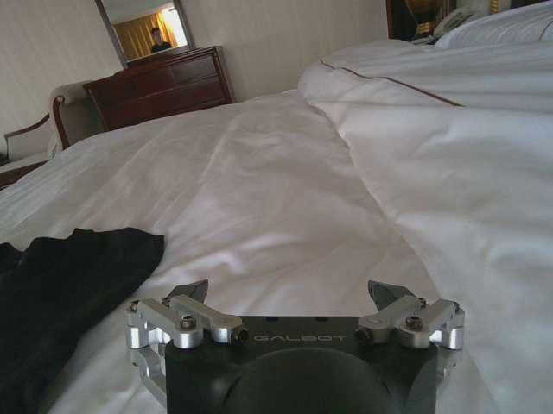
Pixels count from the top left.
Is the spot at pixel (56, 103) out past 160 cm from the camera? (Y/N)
Y.
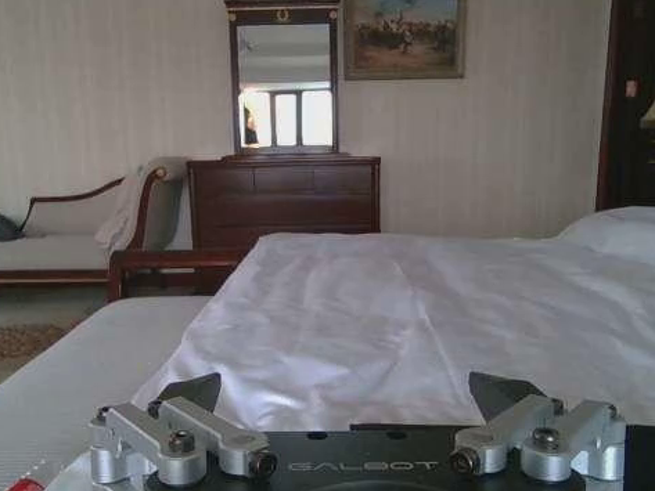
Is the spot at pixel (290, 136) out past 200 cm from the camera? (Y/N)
Y.
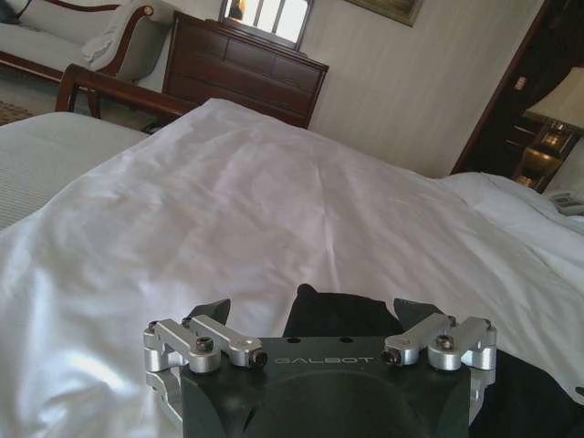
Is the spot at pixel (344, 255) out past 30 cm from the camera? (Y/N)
Y.
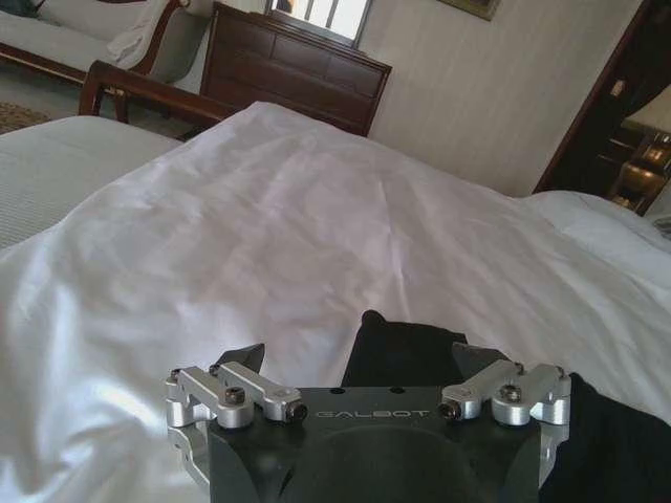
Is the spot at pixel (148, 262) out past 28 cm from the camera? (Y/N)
Y.
